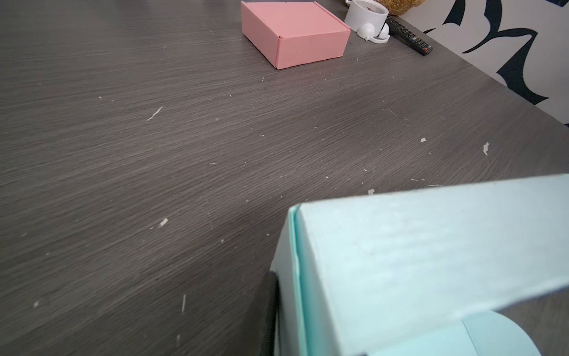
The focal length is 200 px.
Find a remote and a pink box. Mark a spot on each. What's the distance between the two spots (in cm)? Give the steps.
Remote: pixel (398, 28), depth: about 47.9 cm
Pink box: pixel (297, 33), depth: about 28.4 cm
Gap in the image plane: about 28.5 cm
Depth gap = 47.9 - 28.4 = 19.5 cm
Distance = sqrt(gap in the image plane^2 + depth gap^2) = sqrt(28.5^2 + 19.5^2) = 34.5 cm
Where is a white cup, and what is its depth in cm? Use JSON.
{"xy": [366, 16], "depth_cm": 42.8}
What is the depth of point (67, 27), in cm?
25.4
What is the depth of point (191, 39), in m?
0.298
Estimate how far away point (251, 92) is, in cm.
26.0
